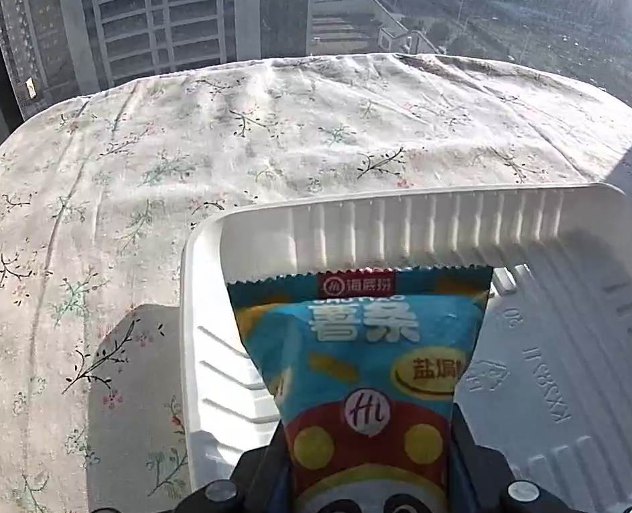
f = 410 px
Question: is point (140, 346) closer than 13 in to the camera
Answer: Yes

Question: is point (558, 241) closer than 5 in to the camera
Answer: No

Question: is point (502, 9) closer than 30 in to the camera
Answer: Yes

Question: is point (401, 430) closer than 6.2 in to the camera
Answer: Yes

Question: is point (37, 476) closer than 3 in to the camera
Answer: No

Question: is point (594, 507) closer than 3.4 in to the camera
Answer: No

